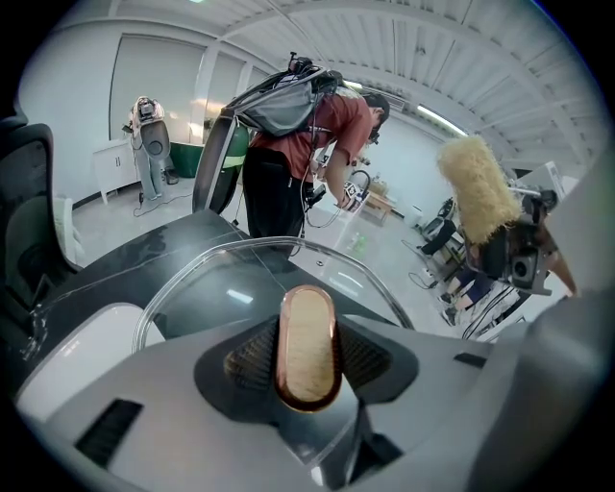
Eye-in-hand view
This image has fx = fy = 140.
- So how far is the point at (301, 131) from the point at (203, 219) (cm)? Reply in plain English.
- The point at (301, 131) and the point at (203, 219) are 43.4 centimeters apart.
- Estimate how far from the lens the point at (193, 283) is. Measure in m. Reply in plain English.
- From the lens, the point at (193, 283) is about 0.154 meters away.
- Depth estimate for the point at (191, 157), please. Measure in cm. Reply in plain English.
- Seen from the camera, the point at (191, 157) lies at a depth of 184.7 centimeters.
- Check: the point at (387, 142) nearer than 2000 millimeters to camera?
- No
